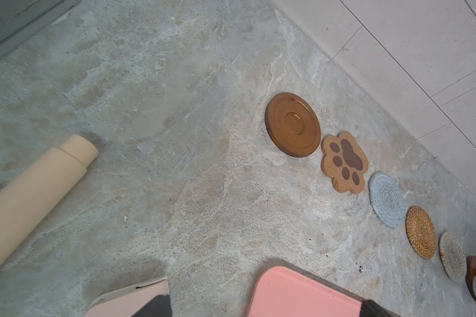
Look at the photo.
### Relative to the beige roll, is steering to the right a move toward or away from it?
away from

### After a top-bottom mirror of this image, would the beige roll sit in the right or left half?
left

